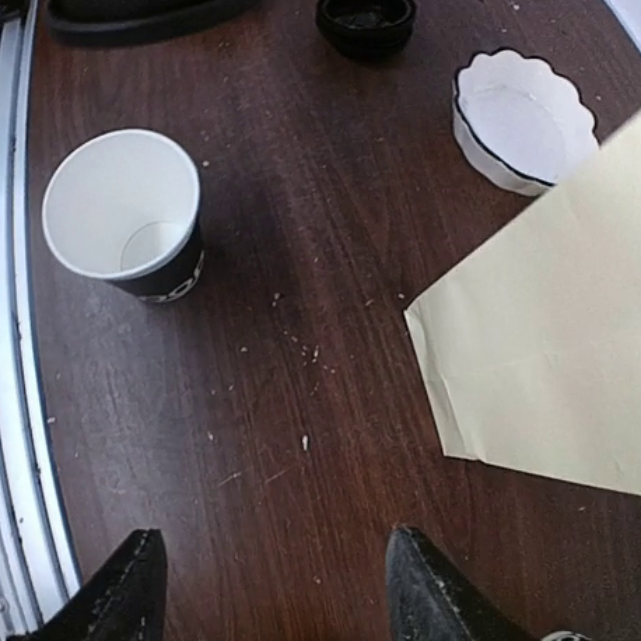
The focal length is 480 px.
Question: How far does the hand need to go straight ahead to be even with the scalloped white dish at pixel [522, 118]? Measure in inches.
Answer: 13.3 inches

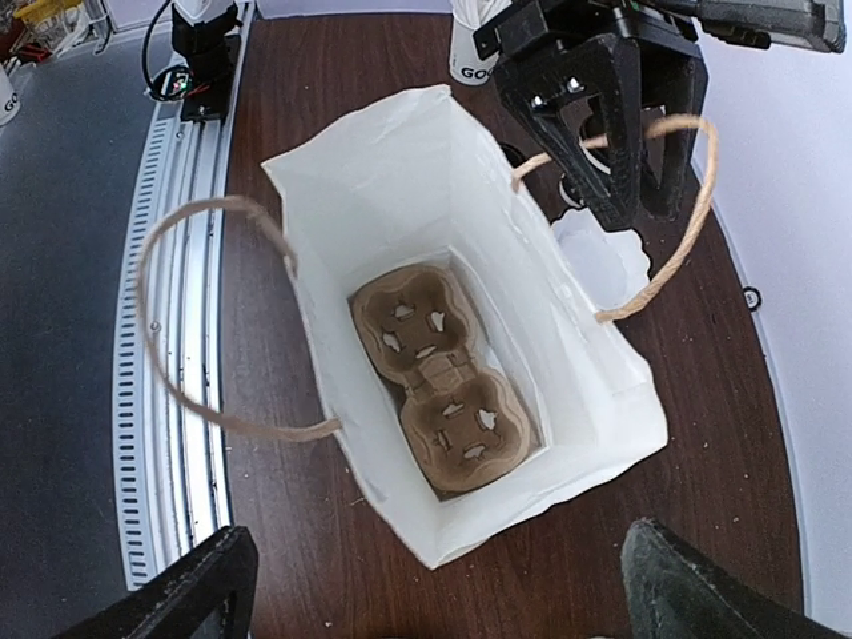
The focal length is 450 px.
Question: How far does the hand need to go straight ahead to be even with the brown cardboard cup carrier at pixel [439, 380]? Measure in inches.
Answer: 13.0 inches

